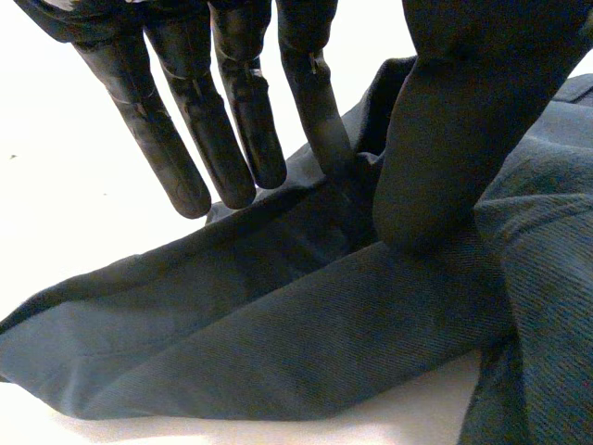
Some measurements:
The actual distance between pixel (25, 68) and pixel (104, 243) is close to 25.4 centimeters.
The range from the camera to pixel (25, 68) is 47.9 centimeters.
Relative to the camera, pixel (104, 243) sits at a depth of 53.7 centimeters.
Pixel (73, 161) appears at a camera distance of 51.4 centimeters.
Relative to pixel (5, 167), pixel (88, 172) is further back by 7.2 centimeters.
